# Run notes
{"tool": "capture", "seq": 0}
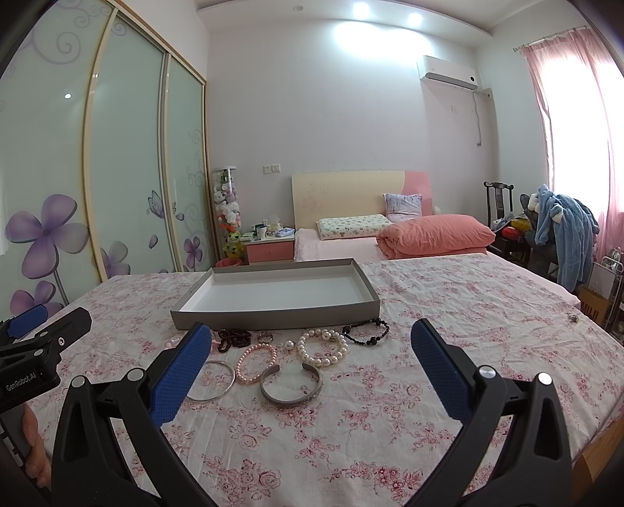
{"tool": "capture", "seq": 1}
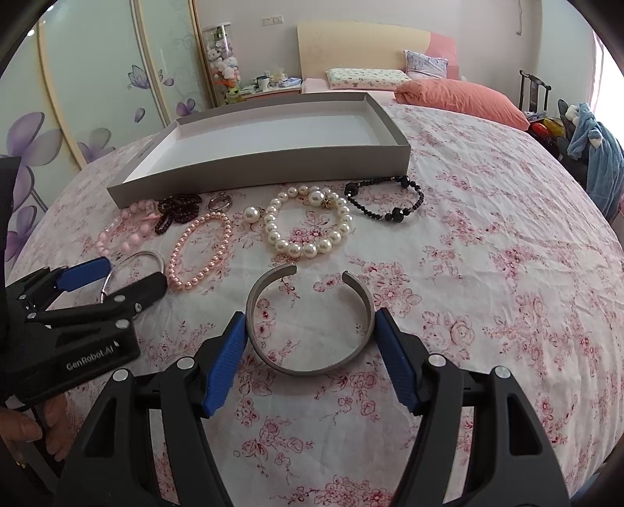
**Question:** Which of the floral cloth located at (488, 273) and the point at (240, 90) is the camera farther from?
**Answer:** The point at (240, 90).

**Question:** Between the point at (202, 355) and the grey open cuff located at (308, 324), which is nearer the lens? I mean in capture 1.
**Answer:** The point at (202, 355).

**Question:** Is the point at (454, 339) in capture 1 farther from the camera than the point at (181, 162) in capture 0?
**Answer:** No.

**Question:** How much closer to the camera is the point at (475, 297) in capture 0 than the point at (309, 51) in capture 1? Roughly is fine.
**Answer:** 1.2 m.

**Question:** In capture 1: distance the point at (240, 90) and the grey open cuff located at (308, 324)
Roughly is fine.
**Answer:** 2.3 m.

